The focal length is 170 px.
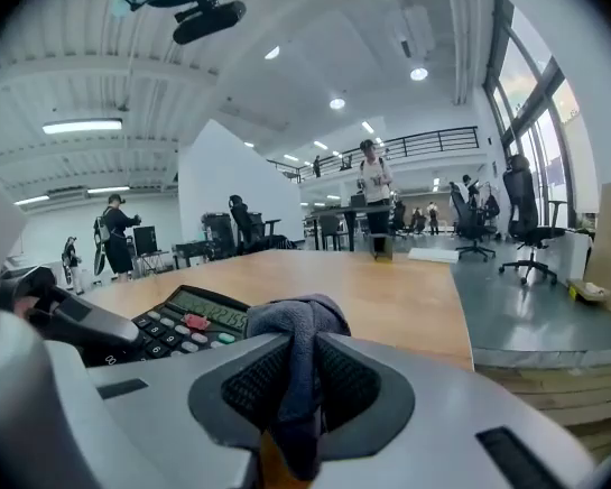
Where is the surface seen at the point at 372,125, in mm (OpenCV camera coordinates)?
(2405, -4329, 5196)

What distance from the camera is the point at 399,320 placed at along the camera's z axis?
217mm

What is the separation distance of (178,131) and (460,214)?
4749 mm

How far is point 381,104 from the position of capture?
14.742ft

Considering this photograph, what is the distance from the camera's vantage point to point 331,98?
463.5 cm

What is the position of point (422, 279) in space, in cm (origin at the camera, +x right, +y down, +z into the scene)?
(27.9, 8.3, 35.3)

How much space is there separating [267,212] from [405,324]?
14.604ft

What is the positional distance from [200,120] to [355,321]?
119.14 inches

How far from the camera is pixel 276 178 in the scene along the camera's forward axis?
16.178ft

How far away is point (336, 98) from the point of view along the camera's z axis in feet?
15.07

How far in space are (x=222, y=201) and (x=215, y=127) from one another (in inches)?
71.31

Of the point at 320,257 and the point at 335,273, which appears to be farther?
the point at 320,257

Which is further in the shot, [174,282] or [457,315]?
[174,282]

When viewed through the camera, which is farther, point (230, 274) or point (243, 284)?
point (230, 274)

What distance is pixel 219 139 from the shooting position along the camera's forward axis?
127.89 inches

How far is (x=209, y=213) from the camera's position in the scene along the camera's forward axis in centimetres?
302.5

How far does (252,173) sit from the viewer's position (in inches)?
161.28

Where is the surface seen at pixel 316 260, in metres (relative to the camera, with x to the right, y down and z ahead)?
(0.047, 0.068, 0.703)

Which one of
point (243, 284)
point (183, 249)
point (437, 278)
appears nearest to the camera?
point (437, 278)

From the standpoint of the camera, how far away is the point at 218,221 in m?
3.04

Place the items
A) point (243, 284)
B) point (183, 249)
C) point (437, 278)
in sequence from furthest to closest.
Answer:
1. point (183, 249)
2. point (243, 284)
3. point (437, 278)

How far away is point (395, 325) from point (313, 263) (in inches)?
18.19

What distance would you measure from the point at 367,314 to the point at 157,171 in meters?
5.46
